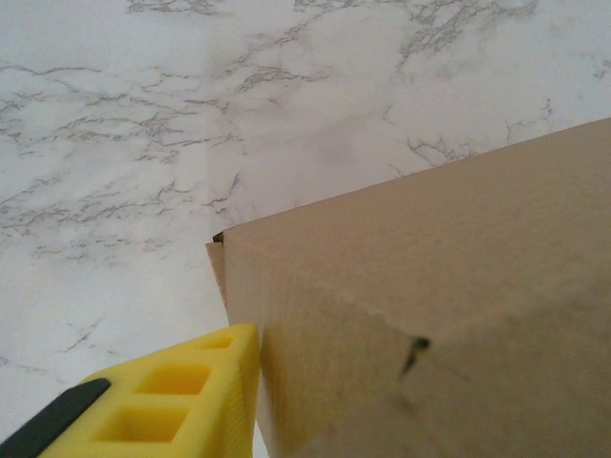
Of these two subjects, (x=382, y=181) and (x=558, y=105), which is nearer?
(x=382, y=181)

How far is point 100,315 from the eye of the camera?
20.5 cm

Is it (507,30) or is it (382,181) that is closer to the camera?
(382,181)

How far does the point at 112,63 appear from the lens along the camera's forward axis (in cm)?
23.9

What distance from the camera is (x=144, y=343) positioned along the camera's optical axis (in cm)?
20.6

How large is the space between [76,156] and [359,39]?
8.50 inches

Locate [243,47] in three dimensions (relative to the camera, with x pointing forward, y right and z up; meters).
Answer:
(0.263, -0.043, 0.127)

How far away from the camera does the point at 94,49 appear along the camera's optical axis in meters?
0.238

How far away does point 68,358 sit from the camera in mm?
197

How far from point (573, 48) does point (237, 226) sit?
350 millimetres

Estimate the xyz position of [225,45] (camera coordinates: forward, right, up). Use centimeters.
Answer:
(26.0, -5.5, 12.7)

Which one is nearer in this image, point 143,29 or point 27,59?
point 27,59

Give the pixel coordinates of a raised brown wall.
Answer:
(430, 315)

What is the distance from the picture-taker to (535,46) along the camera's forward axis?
1.074ft

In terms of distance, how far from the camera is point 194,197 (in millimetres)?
231

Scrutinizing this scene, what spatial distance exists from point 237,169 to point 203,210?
34mm

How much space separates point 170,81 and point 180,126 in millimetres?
33

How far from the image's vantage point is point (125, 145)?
22.9 centimetres
